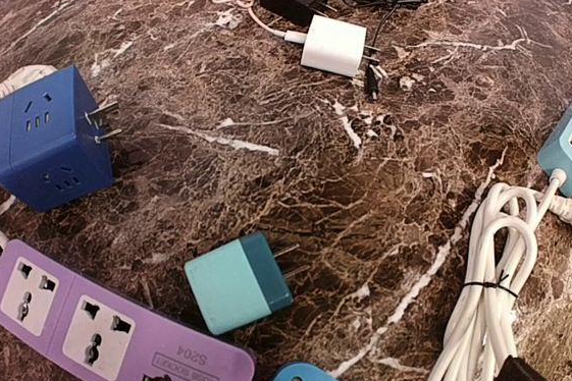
Prompt: Scanning the image from right to left, is the teal charger at [235, 283] passed before the white charger at [332, 45]?
Response: no

Prompt: If someone blew on the purple power strip from the side facing the middle of the photo, which way would it drift in the image, right or left?
Response: left

Prompt: If the dark blue cube socket were perfectly sharp in this shot, would any blur on the white charger at [332, 45] come from it being behind the focus or in front of the focus?
Response: behind the focus

Prompt: With sorted(objs, key=lambda o: -o.x), would the dark blue cube socket appear before or after a detection at the image's centre column?
Response: after

Prompt: Would the camera flash's light be weaker by the time it reached the white charger at [332, 45] than at the purple power strip?
Response: yes

